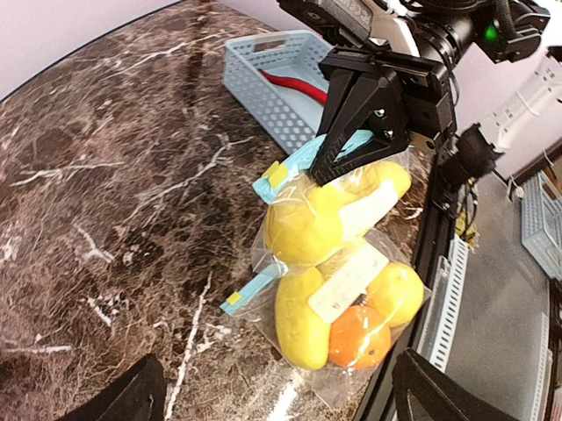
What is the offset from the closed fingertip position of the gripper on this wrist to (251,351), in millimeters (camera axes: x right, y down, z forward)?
(-27, 100, 216)

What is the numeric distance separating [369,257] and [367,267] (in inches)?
0.54

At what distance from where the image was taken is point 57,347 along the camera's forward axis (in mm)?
241

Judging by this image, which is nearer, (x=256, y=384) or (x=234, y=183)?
(x=256, y=384)

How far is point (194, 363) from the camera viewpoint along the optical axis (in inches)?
11.17

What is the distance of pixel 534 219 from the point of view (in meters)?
0.562

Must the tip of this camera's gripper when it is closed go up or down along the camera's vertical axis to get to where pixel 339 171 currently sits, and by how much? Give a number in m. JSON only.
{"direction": "up", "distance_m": 0.082}

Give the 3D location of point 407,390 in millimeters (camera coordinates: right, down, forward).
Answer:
(45, 60, 82)

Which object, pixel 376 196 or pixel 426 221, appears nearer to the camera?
pixel 376 196

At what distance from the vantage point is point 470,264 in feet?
1.559

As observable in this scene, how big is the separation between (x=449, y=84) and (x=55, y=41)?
0.615 metres

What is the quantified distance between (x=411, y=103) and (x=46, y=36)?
1.929 ft

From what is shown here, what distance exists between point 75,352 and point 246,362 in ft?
0.615

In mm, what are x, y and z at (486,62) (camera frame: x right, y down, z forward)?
(491, -345, 516)

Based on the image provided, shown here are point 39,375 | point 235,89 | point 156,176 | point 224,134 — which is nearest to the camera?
point 39,375

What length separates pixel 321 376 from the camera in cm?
27.8

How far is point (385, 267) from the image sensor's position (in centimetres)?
32.3

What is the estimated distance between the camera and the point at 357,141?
209 mm

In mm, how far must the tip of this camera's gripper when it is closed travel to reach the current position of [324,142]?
143

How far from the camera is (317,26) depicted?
156mm

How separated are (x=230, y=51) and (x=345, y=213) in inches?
13.57

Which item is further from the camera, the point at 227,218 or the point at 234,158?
the point at 234,158

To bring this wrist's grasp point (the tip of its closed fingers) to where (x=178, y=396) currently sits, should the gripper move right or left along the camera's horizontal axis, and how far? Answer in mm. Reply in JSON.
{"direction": "left", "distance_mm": 101}

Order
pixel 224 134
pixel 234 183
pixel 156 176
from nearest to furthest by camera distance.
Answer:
pixel 156 176, pixel 234 183, pixel 224 134

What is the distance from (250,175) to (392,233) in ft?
0.773

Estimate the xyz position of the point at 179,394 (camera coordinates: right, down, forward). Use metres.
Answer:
(-0.098, 0.190, 0.263)

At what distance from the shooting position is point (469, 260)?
1.574 feet
